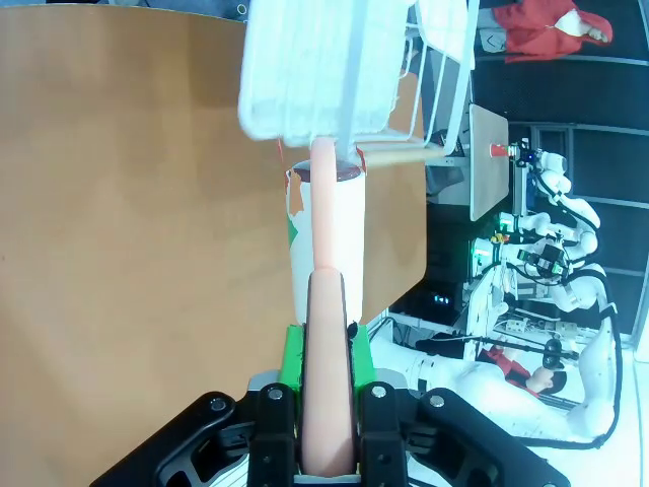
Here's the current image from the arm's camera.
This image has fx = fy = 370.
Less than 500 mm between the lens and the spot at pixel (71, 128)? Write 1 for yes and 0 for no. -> 1
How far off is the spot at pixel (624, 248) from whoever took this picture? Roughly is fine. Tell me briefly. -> Measured from the camera, the spot at pixel (624, 248) is 3437 mm away.
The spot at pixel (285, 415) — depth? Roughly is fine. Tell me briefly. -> In this image, the depth of the spot at pixel (285, 415) is roughly 94 mm.
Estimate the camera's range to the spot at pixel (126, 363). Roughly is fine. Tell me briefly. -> The spot at pixel (126, 363) lies at roughly 372 mm from the camera.
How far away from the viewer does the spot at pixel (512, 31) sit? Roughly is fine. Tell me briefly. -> Along the camera's viewing axis, the spot at pixel (512, 31) is 2063 mm out.
